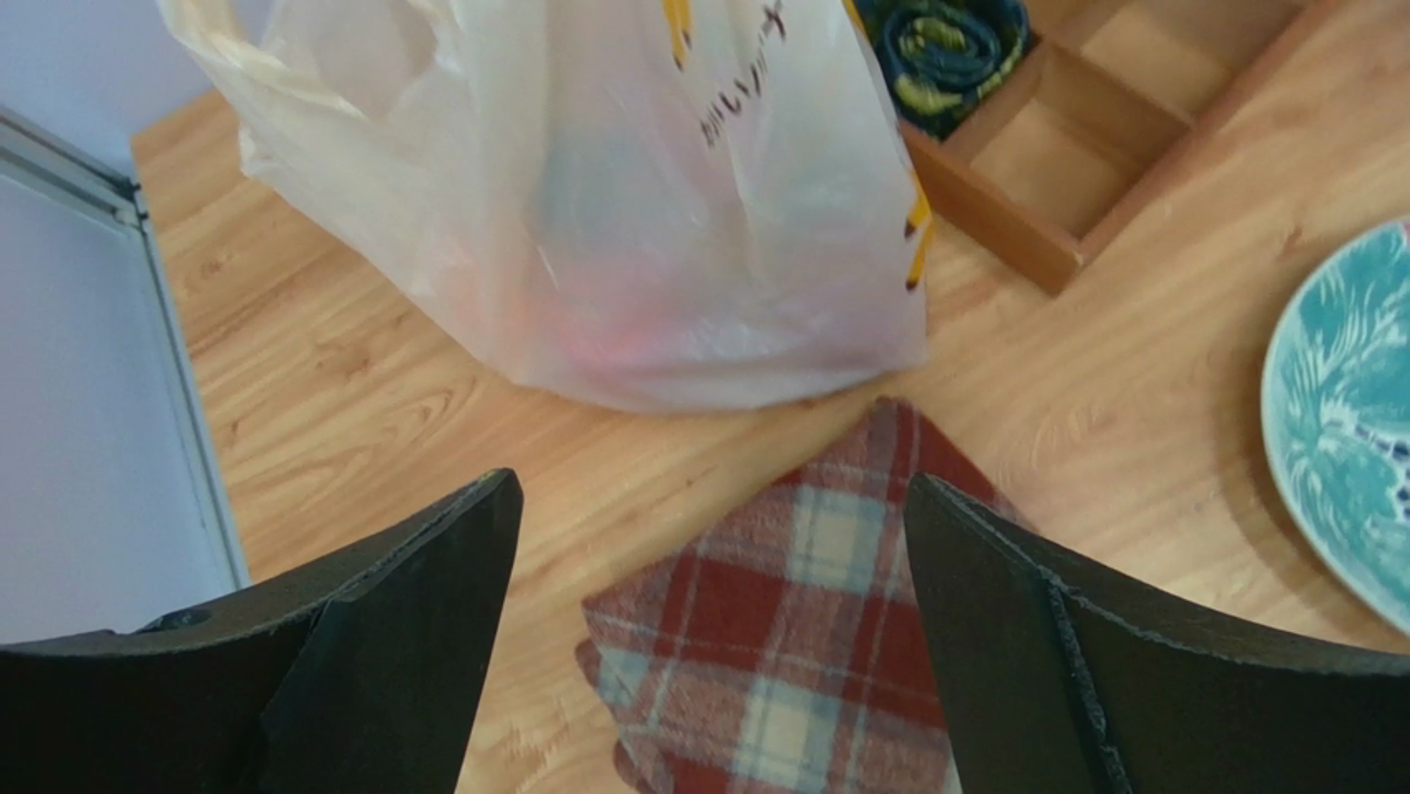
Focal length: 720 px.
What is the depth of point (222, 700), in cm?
6.1
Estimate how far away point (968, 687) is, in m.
0.11
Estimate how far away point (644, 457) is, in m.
0.39
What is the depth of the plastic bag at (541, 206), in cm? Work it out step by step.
Real size ≈ 28.3 cm
Edges: (293, 206), (927, 206)
Size in the image = 927 - 293 = 634 px
Depth = focal length · real size / size in the image = 720 · 28.3 / 634 = 32.1 cm
